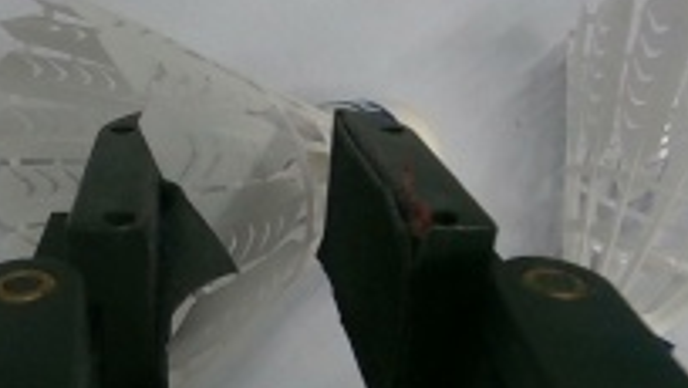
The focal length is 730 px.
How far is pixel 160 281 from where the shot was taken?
0.285 feet

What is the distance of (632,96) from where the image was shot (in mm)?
142

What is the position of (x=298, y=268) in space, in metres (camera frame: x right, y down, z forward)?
(-0.009, 0.015, 0.144)

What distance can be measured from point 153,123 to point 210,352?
46 millimetres

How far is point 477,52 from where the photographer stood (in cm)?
17.3

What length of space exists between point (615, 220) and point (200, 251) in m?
0.07

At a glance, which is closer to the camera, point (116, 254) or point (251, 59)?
point (116, 254)

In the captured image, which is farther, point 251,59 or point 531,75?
point 531,75

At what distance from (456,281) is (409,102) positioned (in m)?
0.08

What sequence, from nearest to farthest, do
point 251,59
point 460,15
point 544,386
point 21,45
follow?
point 544,386, point 21,45, point 251,59, point 460,15

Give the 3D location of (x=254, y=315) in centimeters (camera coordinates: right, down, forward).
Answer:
(-1.8, 2.4, 14.2)

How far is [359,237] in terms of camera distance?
0.332 ft

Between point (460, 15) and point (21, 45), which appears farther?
point (460, 15)

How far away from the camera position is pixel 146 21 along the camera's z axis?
14.2 cm

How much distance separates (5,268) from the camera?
0.07m

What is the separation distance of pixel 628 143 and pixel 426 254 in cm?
7.4

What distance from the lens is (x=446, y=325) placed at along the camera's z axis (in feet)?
0.28

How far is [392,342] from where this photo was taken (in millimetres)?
89

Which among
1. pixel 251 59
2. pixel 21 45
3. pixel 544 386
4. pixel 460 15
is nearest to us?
pixel 544 386

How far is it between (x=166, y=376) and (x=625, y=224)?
0.09 metres

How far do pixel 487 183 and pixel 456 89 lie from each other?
0.02 metres

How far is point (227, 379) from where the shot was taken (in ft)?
0.46

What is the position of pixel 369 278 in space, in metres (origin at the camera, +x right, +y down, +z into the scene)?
(0.003, 0.011, 0.097)
